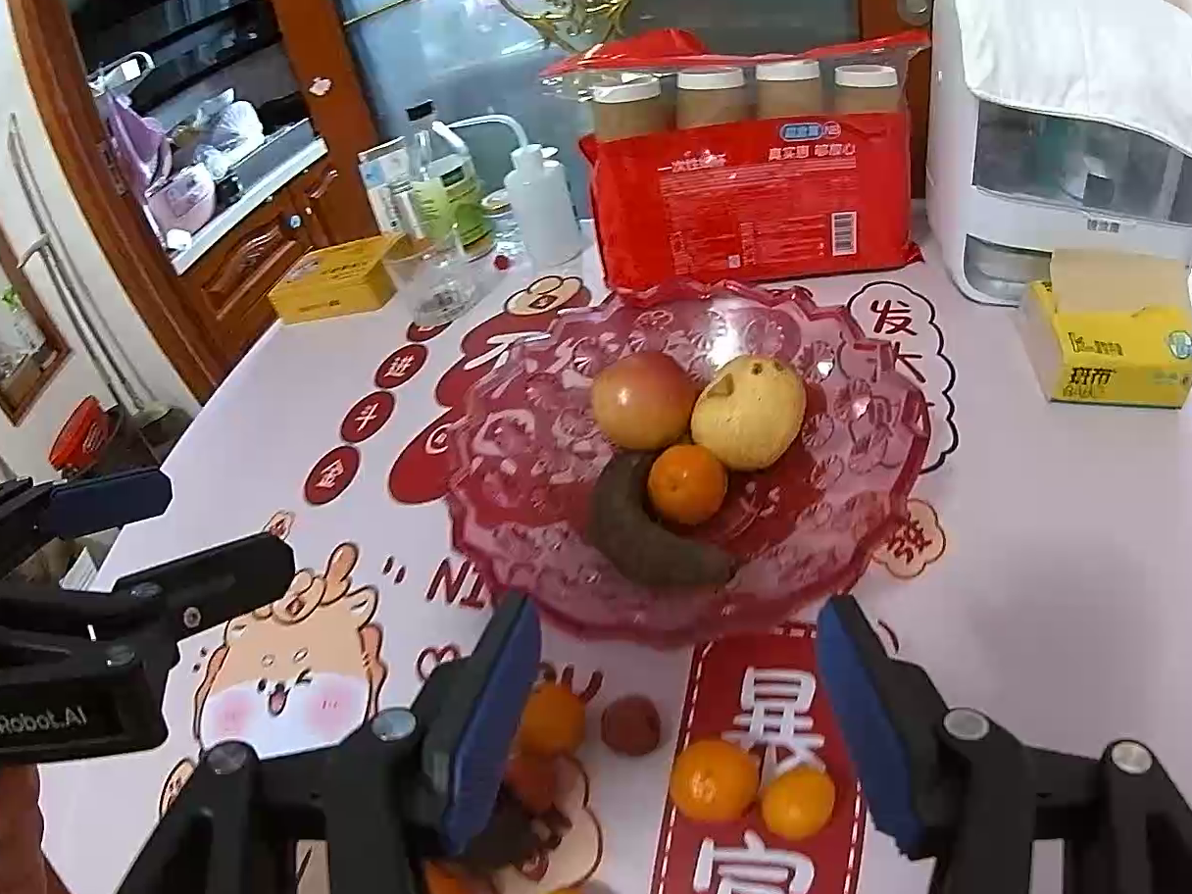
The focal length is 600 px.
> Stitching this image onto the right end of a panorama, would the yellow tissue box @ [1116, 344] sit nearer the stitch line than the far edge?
no
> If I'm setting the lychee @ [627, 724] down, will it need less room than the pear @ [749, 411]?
yes
